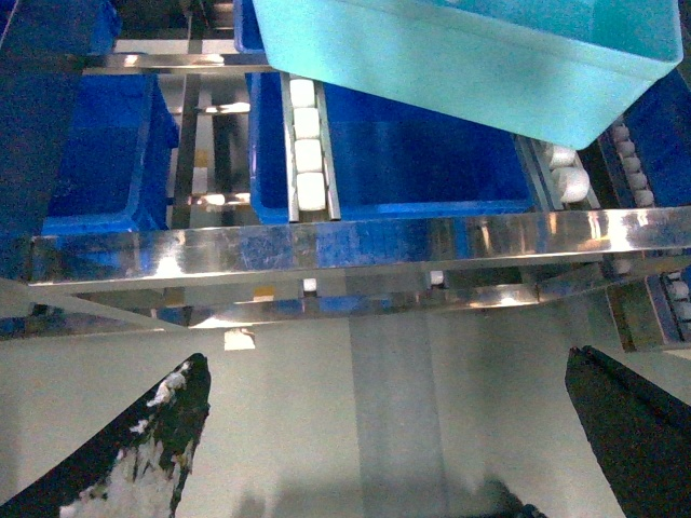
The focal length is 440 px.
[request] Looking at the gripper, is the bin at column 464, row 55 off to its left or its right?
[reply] Right, I think.
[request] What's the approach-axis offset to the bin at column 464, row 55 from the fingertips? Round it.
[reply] Looks like 29 centimetres.
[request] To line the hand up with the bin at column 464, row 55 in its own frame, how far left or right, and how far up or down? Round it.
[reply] You'd move 8 centimetres right and 4 centimetres up.
